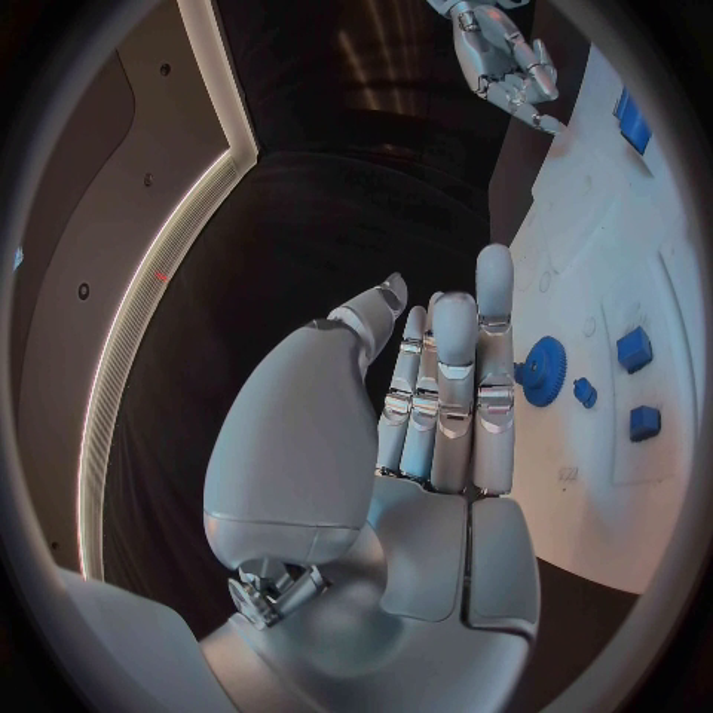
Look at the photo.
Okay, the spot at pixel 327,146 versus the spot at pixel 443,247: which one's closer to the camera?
the spot at pixel 443,247
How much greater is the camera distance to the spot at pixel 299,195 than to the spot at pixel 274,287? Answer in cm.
13.1cm
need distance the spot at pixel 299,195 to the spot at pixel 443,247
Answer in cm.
72.7cm
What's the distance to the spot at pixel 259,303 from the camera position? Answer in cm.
72.5cm
